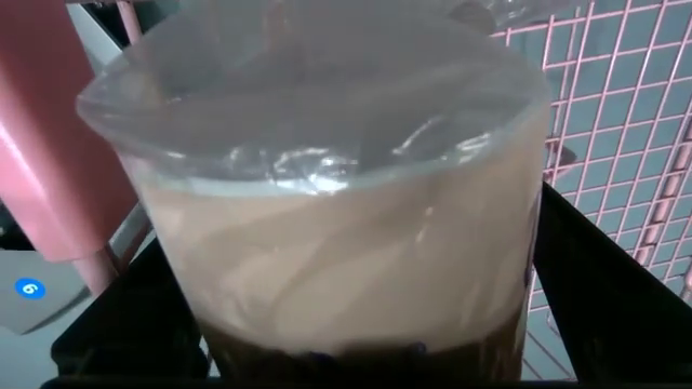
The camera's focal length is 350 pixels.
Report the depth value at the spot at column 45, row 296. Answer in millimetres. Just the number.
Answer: 660
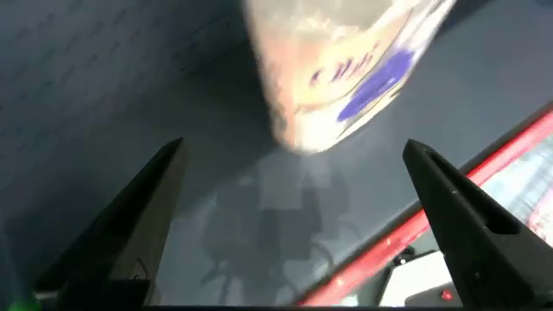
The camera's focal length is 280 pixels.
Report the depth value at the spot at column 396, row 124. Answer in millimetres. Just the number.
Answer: 321
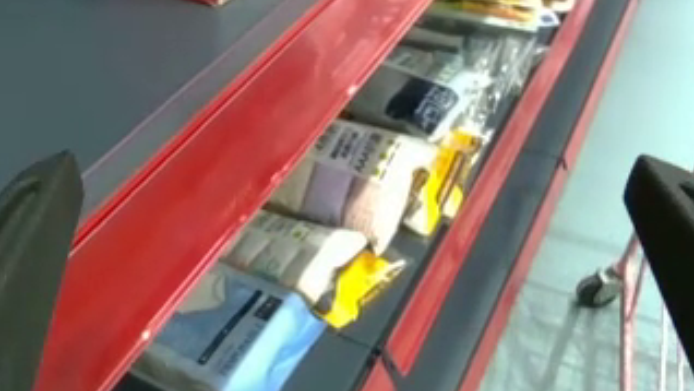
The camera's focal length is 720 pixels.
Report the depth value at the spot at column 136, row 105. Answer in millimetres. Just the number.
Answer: 225
